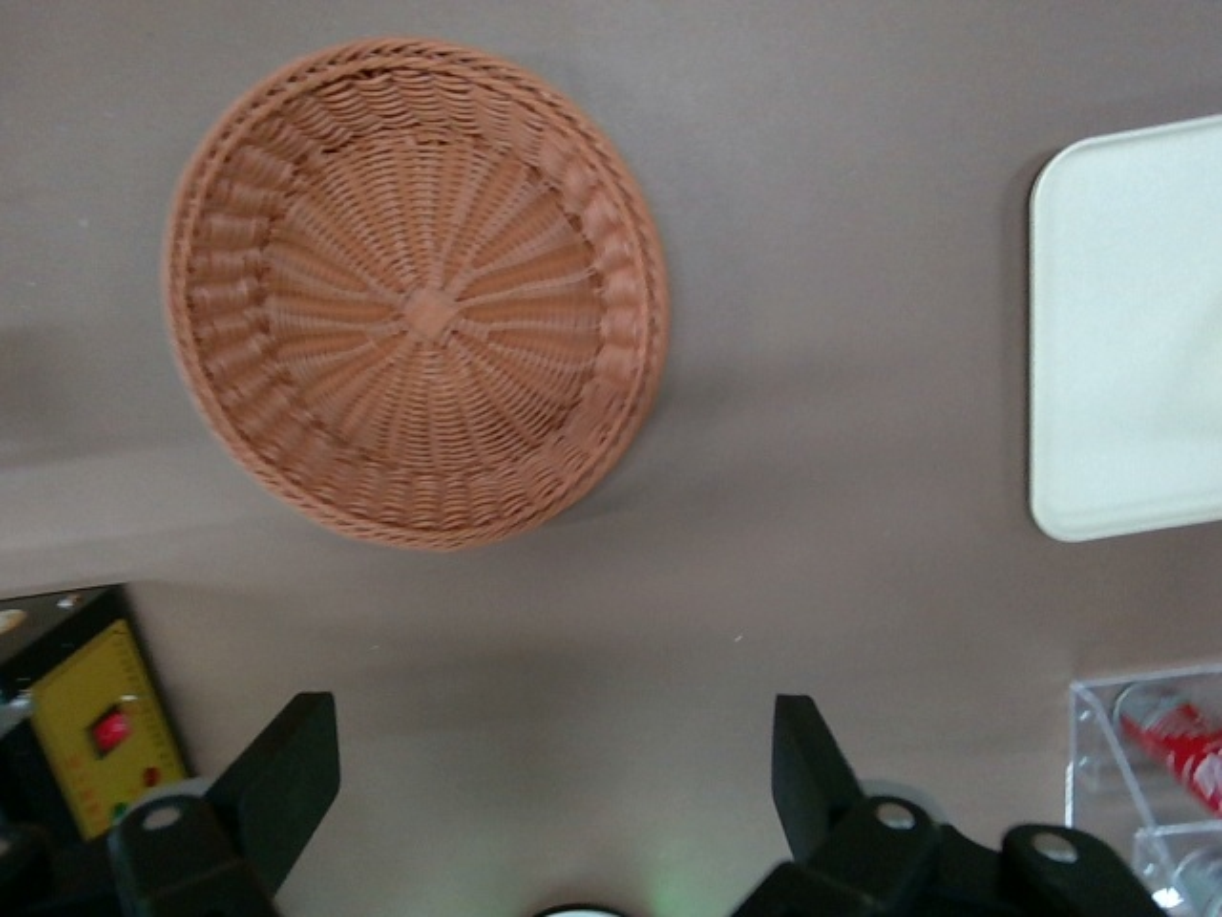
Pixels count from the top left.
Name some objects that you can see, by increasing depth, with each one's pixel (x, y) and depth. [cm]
round wicker basket: [415, 291]; 47.5 cm
yellow and black box: [86, 726]; 49.3 cm
white plastic tray: [1125, 377]; 49.7 cm
clear plastic container: [1117, 793]; 59.9 cm

